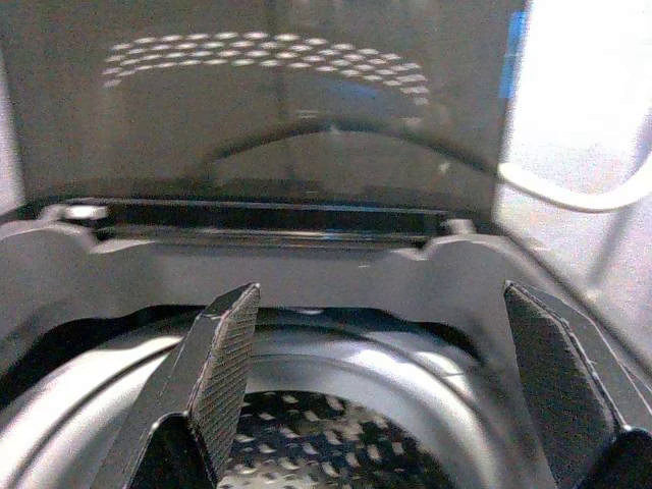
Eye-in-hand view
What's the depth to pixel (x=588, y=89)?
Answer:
approx. 51.4 centimeters
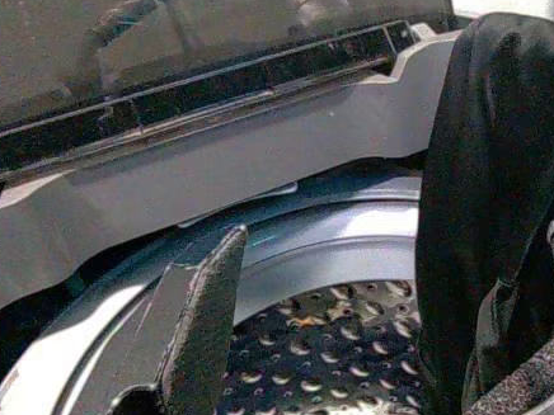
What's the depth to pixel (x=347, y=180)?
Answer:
approx. 44.5 centimeters
